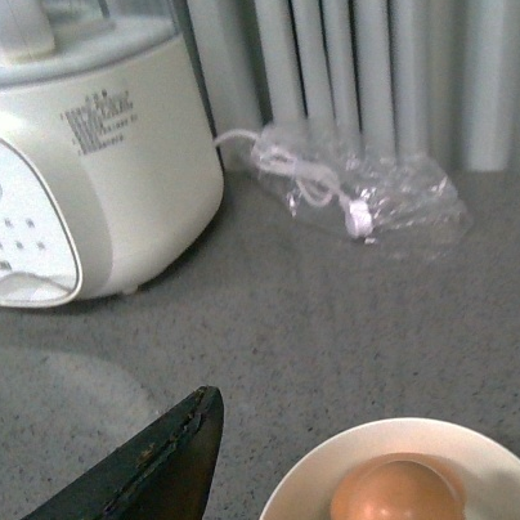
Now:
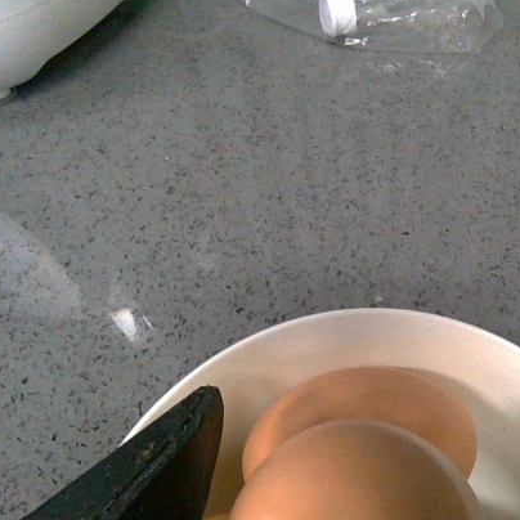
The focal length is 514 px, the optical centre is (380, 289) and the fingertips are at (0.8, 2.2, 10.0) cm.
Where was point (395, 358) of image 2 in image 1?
[414, 448]
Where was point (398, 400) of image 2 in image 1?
[418, 461]
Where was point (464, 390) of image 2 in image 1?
[457, 466]
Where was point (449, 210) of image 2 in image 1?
[443, 356]
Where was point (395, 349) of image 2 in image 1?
[414, 442]
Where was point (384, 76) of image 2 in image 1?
[393, 264]
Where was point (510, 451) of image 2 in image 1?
[487, 502]
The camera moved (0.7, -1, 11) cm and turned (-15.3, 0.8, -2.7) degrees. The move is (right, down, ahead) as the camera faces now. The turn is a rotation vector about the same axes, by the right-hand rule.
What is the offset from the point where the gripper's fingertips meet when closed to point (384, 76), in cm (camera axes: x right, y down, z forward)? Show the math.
Same point in image 1: (393, 264)
Lens distortion: small
Corrected for the turn = (393, 264) rotated by (15.3, -0.8, 2.7) degrees = (391, 122)
Parallax in y = 122 - 76 = 46 px
Pixels from centre = 122 - 289 = -167 px
Depth = (focal length * move down - pixels from centre * move ahead) / parallax = (514 * (-1) - (-167) * 11) / 46 = (-514 - (-1837)) / 46 = 1323 / 46 = 28.8 cm
Right of the camera = (x - centre x) * depth / focal length = (384 - 380) * 28.8 / 514 = 0.2 cm
Down from the camera = (y - centre y) * depth / focal length = (76 - 289) * 28.8 / 514 = -11.9 cm
Offset = (right, down, depth) - fingertips = (0.2, -11.9, 28.8) - (0.8, 2.2, 10.0) = (-0.6, -14.1, 18.8) cm
Between the fingers? no
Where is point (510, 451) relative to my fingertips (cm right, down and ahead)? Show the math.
Same point in image 1: (487, 502)
Lens distortion: small
Corrected for the turn = (487, 502) rotated by (15.3, -0.8, 2.7) degrees = (466, 358)
Parallax in y = 358 - 451 = -93 px
Pixels from centre = 358 - 289 = 69 px
Depth = (focal length * move down - pixels from centre * move ahead) / parallax = (514 * (-1) - 69 * 11) / (-93) = (-514 - 759) / (-93) = -1273 / (-93) = 13.7 cm
Right of the camera = (x - centre x) * depth / focal length = (510 - 380) * 13.7 / 514 = 3.5 cm
Down from the camera = (y - centre y) * depth / focal length = (451 - 289) * 13.7 / 514 = 4.3 cm
Offset = (right, down, depth) - fingertips = (3.5, 4.3, 13.7) - (0.8, 2.2, 10.0) = (2.7, 2.1, 3.7) cm
Between the fingers? no
